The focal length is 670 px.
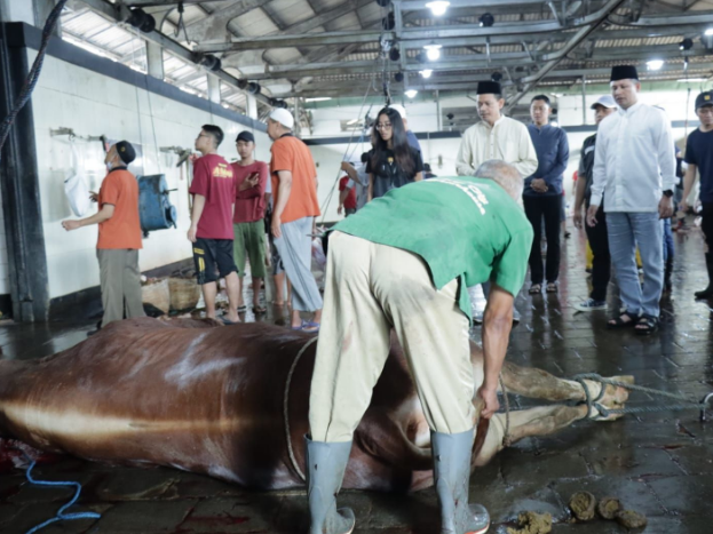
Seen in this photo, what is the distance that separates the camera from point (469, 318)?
2.18m

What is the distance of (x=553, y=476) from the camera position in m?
2.68

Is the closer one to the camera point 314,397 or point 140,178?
point 314,397

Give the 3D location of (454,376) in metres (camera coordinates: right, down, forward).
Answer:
(0.31, 0.35, 2.11)

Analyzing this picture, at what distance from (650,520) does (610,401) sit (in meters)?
1.04

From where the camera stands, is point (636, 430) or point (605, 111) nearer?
point (636, 430)

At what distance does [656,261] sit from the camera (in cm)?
503

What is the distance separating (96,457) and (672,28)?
12702mm

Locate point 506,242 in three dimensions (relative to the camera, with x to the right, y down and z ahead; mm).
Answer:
(492, -79, 2201)

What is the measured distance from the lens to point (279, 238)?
5.50m

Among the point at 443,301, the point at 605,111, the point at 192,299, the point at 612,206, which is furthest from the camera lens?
the point at 192,299

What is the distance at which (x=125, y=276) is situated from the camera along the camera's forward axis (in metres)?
5.92

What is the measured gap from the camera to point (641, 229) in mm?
5048

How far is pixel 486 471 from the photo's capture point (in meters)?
2.76

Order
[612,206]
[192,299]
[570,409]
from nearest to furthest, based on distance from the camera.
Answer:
[570,409] < [612,206] < [192,299]

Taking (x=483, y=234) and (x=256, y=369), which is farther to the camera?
(x=256, y=369)

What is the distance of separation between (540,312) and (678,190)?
23.3ft

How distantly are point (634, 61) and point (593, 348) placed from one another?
54.1 ft

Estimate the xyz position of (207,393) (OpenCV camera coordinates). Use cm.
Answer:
(-58, 50, 266)

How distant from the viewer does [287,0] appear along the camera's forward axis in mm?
12807

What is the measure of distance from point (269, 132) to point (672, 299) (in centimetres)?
403

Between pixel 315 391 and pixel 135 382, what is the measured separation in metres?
0.98

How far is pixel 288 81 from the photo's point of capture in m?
18.3
